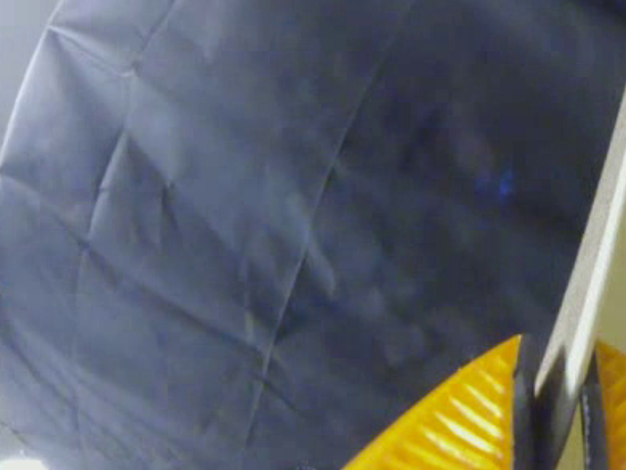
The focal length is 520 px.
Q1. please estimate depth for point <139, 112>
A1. About 88.4 centimetres

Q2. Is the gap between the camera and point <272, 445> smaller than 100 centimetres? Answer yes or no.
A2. Yes

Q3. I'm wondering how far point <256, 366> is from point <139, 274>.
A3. About 26.7 centimetres

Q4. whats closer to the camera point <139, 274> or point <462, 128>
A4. Point <462, 128>

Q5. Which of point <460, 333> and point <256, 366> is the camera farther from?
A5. Point <256, 366>

